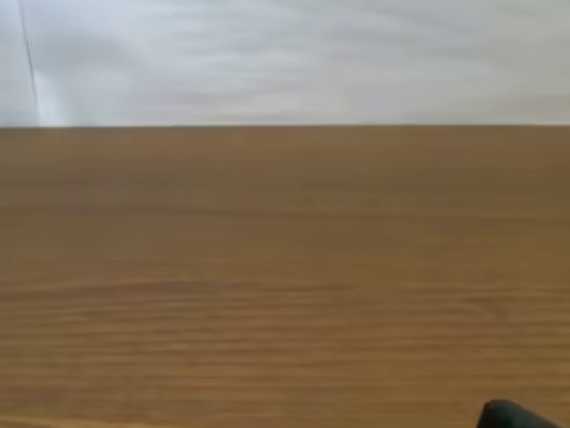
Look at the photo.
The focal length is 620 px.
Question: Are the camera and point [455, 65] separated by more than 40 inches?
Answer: No.

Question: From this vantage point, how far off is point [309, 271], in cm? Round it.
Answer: 43 centimetres.

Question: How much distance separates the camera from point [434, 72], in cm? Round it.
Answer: 62 centimetres.

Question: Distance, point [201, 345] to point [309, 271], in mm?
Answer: 103 millimetres.

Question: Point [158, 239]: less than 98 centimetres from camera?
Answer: Yes.

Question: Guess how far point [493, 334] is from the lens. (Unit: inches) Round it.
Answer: 15 inches.

